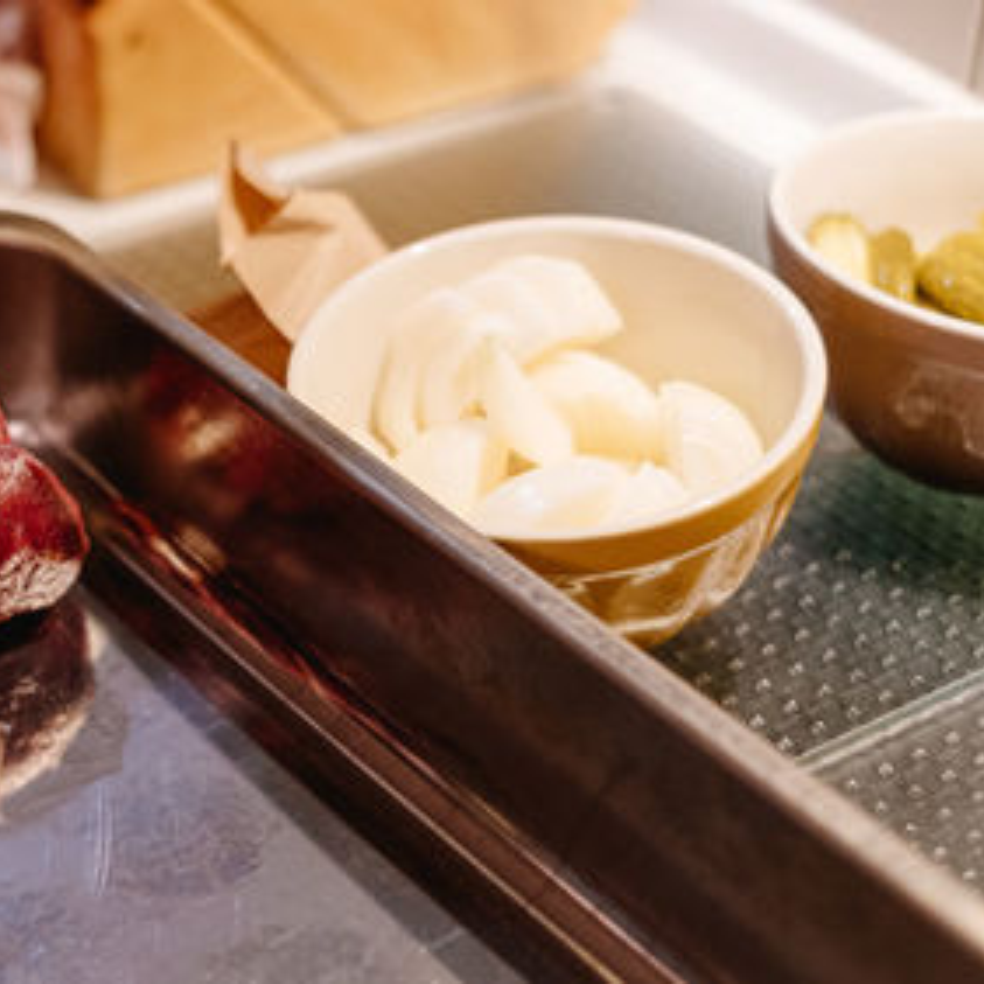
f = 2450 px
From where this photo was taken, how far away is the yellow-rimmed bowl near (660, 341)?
59.0 cm

